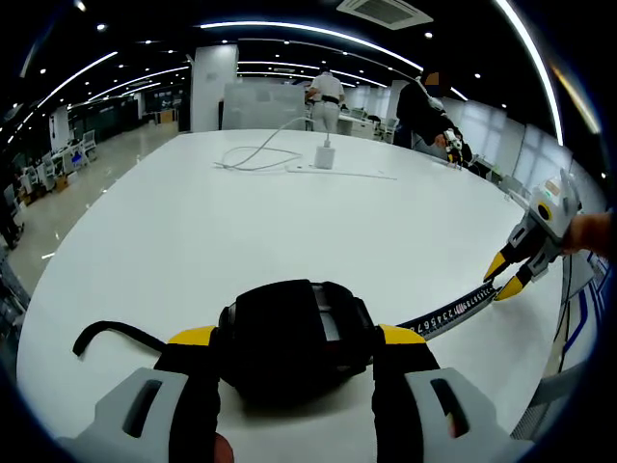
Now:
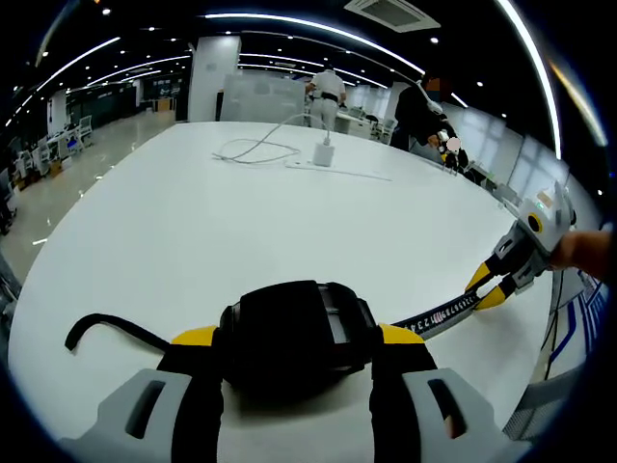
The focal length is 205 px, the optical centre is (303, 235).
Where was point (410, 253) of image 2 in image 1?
[415, 250]
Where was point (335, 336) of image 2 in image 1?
[328, 333]
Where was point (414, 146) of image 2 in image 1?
[417, 143]
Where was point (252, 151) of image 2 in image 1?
[253, 158]
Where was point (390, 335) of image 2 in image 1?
[392, 335]
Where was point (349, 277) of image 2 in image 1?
[354, 279]
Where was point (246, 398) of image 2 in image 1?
[248, 400]
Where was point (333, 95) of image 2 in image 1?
[333, 97]
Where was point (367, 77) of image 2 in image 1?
[366, 77]
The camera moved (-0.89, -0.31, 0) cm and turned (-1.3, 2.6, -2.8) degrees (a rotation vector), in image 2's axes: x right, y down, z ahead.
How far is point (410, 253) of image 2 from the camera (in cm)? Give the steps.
Match in image 1: (415, 250)
Lens distortion: too large to triangulate
Depth by eye ~ 26.7 cm
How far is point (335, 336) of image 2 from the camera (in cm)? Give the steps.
Match in image 1: (328, 333)
Lens distortion: too large to triangulate
Depth by eye ~ 7.7 cm
